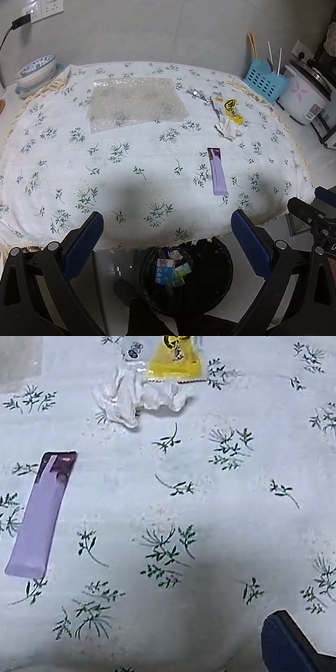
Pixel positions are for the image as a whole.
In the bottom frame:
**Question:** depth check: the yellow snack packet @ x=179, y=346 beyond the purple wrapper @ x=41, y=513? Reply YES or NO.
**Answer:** YES

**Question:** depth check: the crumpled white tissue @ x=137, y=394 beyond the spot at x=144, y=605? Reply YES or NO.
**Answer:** YES

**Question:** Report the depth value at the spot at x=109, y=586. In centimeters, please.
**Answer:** Roughly 24.0 centimeters

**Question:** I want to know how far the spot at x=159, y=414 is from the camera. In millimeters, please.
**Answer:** Roughly 317 millimeters

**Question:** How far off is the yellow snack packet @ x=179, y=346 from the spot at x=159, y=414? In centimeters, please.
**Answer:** Roughly 8.0 centimeters

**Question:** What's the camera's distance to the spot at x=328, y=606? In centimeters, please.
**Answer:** Roughly 24.0 centimeters

